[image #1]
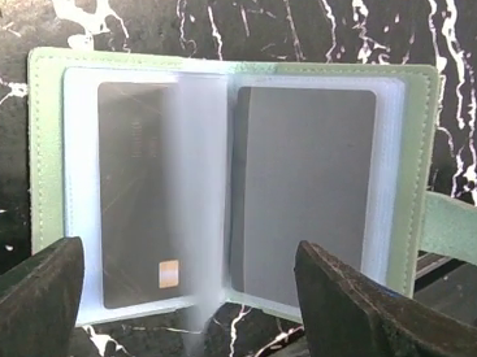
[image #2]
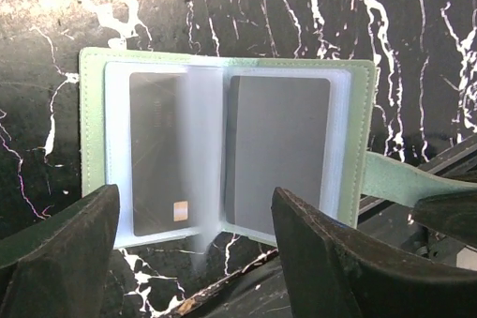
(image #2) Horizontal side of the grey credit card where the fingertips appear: right
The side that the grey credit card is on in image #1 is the left.
